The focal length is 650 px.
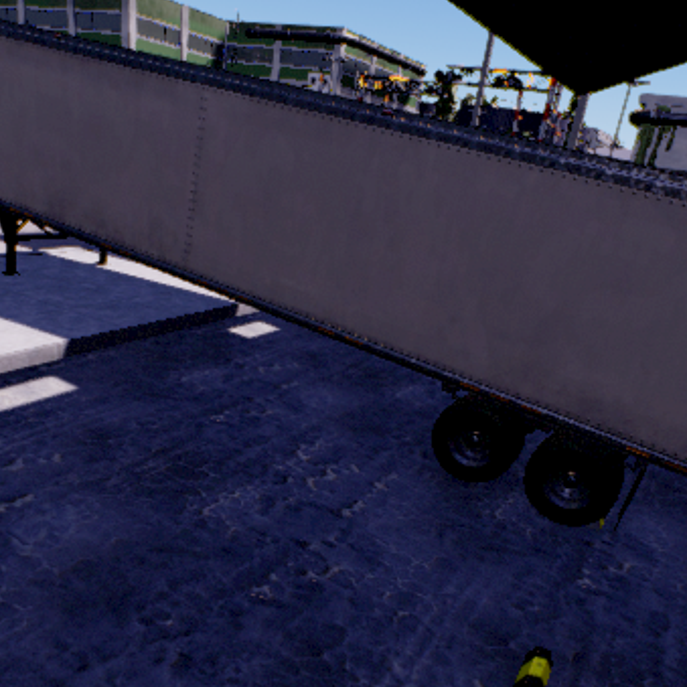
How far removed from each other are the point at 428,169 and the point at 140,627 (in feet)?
19.0

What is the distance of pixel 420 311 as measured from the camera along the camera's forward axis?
822 centimetres

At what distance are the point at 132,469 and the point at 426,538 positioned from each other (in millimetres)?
3374

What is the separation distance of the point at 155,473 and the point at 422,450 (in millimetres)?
3774

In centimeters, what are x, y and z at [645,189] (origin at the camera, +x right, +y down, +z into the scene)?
(301, -148, 686)

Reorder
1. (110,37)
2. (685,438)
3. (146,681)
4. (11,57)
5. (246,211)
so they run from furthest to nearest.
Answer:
(110,37) > (11,57) > (246,211) > (685,438) > (146,681)

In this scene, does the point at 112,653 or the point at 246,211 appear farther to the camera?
the point at 246,211

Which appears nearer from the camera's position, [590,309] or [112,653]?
[112,653]

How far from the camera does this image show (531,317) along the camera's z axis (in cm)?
759

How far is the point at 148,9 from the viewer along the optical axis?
73398 mm

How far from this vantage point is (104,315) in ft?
34.2

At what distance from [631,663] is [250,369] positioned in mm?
6987

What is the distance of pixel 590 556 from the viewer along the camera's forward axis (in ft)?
23.9

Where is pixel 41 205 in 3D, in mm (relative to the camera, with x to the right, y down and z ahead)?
(-5036, -2227, 11084)

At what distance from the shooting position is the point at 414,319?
27.1 feet

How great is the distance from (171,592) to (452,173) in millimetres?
5445

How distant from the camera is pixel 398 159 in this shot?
26.4ft

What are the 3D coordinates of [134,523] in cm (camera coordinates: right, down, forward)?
(-206, 179, 615)

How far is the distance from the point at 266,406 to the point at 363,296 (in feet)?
7.32

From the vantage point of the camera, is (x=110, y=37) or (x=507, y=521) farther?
(x=110, y=37)

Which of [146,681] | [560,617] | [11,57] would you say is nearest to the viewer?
[146,681]

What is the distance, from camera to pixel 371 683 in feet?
15.8

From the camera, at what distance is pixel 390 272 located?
8.33 metres
